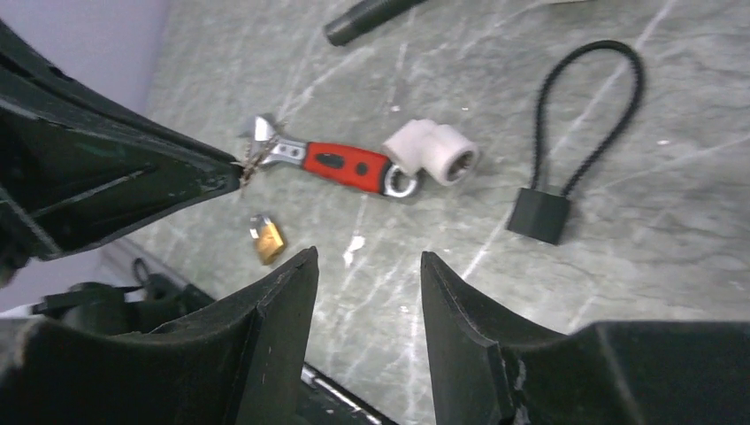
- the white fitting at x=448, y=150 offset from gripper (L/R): right 5.2cm
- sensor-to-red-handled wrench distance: 34.3cm
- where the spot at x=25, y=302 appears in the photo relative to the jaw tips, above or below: below
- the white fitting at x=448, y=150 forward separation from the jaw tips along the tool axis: 12.5cm
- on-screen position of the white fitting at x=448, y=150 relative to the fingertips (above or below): above
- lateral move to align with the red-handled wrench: left 1.4cm
